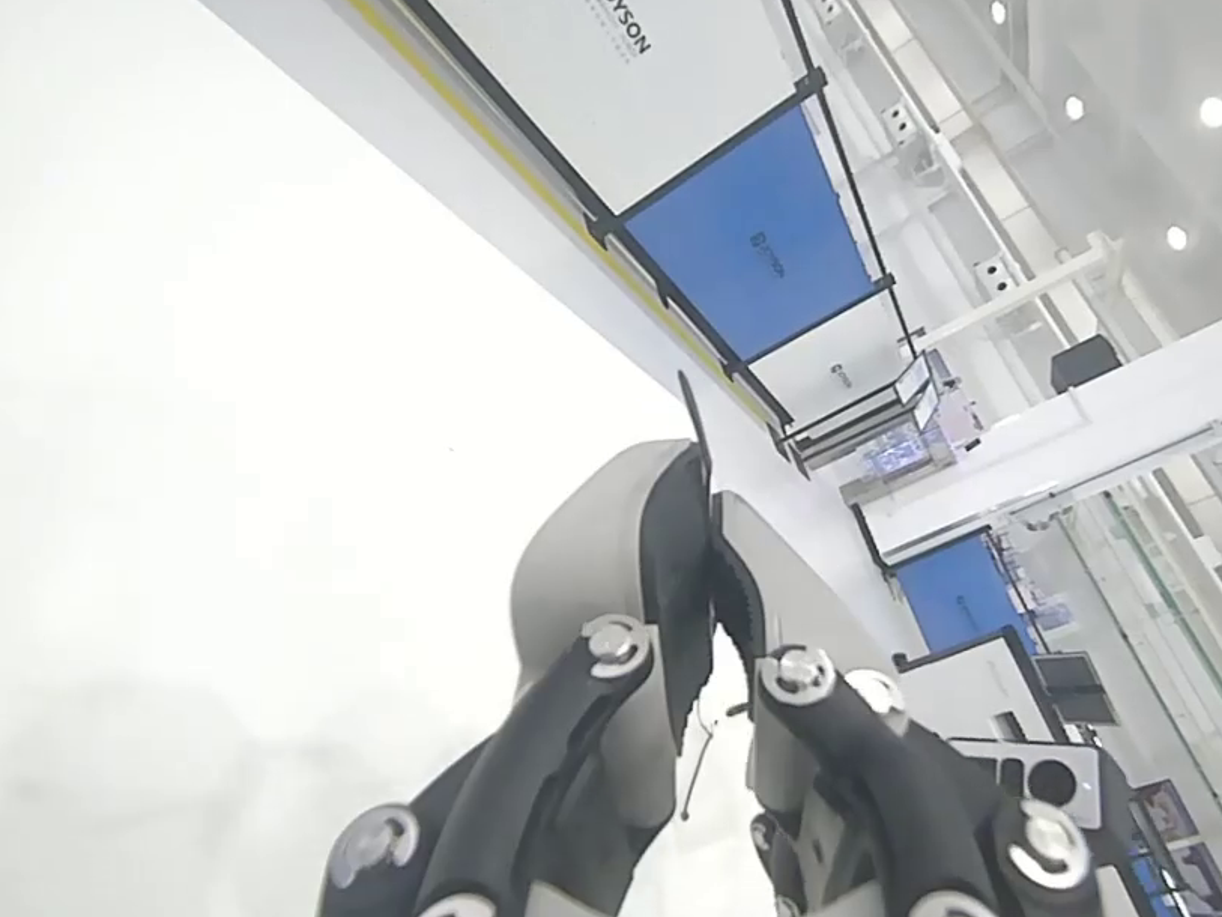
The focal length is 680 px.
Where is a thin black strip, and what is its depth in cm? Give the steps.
Position in the image: (807, 87)
Opposite edges: (626, 220), (823, 75)
Size in pixels = sqrt((823 - 626)^2 + (220 - 75)^2) = 245 px
Physical size: about 84.7 cm
Depth = focal length * physical size / size in pixels = 680 * 84.7 / 245 = 235.1 cm
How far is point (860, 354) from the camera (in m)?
3.48
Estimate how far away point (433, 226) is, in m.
0.46
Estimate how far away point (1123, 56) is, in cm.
404.1
